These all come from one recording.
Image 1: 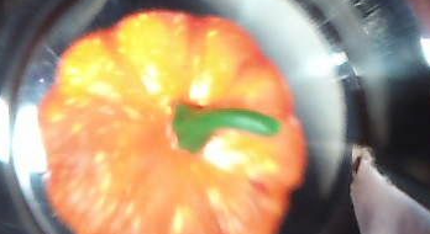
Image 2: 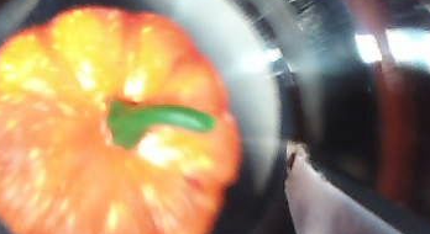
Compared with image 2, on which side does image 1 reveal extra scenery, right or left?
left

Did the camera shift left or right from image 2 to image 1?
left

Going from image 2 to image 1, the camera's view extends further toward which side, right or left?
left

